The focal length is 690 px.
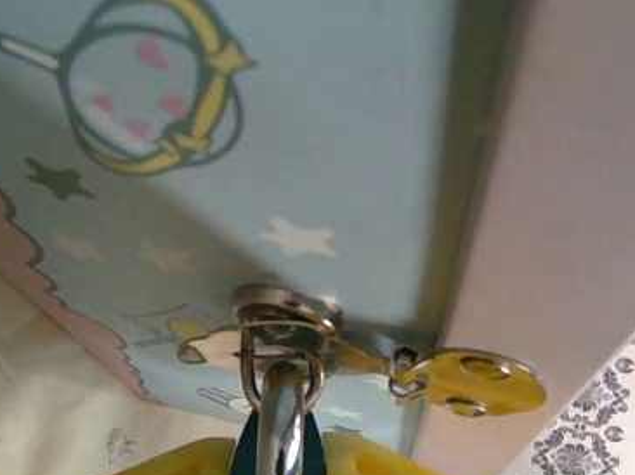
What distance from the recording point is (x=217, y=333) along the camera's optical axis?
0.093 metres

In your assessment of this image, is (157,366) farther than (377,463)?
Yes

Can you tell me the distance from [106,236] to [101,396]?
0.211 feet

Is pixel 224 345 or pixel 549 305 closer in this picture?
pixel 549 305

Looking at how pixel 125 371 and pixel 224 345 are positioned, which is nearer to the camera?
pixel 224 345

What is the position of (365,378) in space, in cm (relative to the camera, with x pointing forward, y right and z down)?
(9.6, 0.6, 2.0)

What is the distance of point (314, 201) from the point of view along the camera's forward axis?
0.063 metres

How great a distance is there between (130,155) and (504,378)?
0.051 metres

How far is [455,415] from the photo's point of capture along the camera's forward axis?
3.90 inches

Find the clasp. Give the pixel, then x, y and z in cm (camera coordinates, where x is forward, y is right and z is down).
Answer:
(283, 319), at (7.9, -0.4, 0.9)

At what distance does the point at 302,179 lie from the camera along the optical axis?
0.060 meters

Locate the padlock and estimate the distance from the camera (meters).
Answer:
(280,437), 0.075 meters

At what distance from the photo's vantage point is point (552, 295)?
6.8 centimetres

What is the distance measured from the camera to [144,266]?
81 millimetres

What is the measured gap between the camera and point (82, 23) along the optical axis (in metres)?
0.048

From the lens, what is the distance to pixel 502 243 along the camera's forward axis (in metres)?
0.062

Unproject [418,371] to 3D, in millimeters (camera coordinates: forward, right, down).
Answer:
(85, 12, 16)
